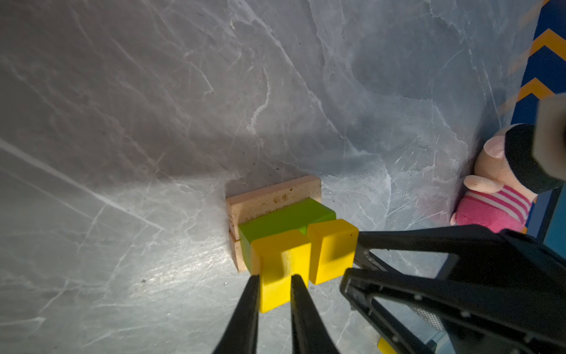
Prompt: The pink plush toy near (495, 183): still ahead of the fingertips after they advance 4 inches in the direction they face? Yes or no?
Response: yes

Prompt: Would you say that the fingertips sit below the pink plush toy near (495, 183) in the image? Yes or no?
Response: yes

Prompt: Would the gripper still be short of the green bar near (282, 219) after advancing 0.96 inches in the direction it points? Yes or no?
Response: yes

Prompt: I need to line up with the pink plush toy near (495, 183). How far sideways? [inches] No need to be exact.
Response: 13 inches to the right

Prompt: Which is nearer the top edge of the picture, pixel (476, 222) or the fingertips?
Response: pixel (476, 222)

